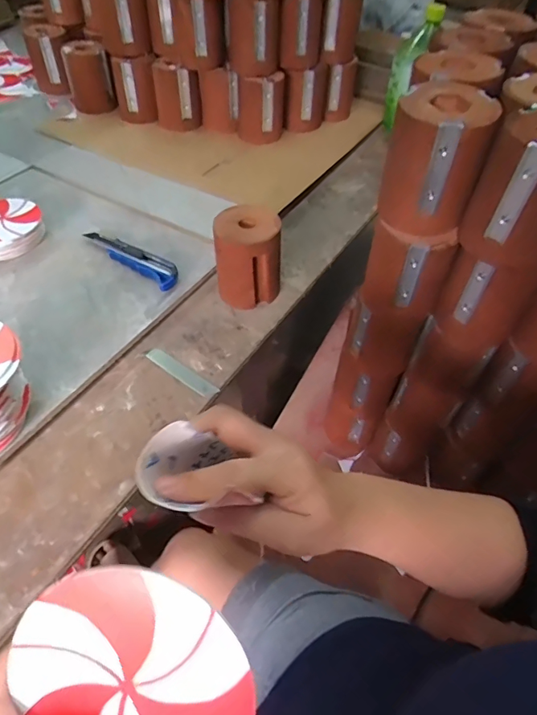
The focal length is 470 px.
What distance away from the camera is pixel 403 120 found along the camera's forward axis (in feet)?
1.208

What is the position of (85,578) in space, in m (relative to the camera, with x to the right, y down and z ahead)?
(-0.072, 0.087, 0.184)

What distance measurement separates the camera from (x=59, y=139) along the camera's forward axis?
83.9 centimetres

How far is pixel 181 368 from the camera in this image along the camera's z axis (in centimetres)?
52.3

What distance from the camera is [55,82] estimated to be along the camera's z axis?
91.2 centimetres

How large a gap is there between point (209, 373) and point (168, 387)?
0.154 ft

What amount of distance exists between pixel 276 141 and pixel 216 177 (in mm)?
162

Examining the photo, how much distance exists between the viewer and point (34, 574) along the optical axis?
382 millimetres

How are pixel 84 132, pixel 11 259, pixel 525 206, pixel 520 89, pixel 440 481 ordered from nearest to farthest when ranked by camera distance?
pixel 525 206 → pixel 520 89 → pixel 11 259 → pixel 440 481 → pixel 84 132

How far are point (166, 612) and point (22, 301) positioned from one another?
48.4 centimetres

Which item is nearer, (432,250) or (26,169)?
(432,250)

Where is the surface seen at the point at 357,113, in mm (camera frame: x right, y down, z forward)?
(176, -483, 922)

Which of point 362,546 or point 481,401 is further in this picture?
point 481,401

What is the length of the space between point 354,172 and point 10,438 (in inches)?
25.86

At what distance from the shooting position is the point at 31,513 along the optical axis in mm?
418

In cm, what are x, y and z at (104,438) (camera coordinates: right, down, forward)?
(-16.4, 8.1, 46.8)

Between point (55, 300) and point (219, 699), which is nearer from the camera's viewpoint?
point (219, 699)

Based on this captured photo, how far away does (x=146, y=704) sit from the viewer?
188 mm

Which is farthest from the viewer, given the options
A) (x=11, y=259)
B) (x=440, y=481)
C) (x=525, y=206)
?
(x=440, y=481)

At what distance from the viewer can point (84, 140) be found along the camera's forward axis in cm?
83.8

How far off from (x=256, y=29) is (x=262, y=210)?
0.395 meters

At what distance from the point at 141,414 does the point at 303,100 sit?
64.8cm

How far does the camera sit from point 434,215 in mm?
405
